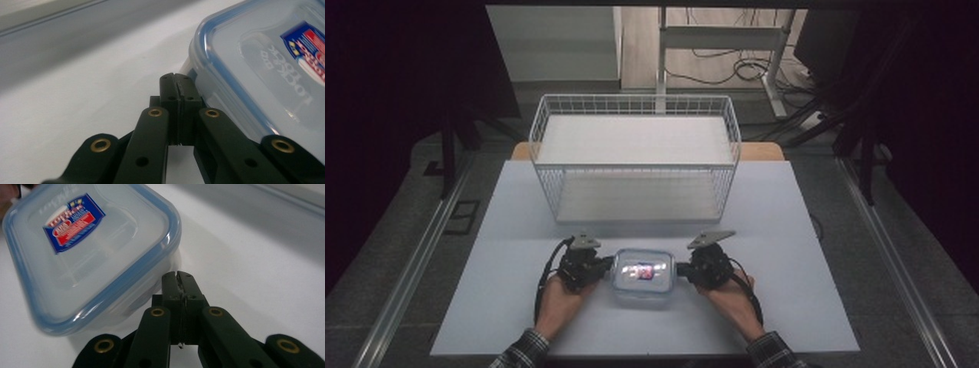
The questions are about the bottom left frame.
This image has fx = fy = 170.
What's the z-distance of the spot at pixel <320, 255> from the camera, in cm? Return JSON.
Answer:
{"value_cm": 12.4}
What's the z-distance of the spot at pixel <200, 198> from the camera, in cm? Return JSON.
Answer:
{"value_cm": 16.6}
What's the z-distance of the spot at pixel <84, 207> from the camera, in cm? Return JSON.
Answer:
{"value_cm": 11.0}
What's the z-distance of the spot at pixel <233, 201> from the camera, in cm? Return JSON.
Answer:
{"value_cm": 15.8}
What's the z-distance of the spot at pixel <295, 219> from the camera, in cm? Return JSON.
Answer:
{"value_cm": 14.0}
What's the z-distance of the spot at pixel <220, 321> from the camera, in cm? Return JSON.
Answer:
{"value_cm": 6.5}
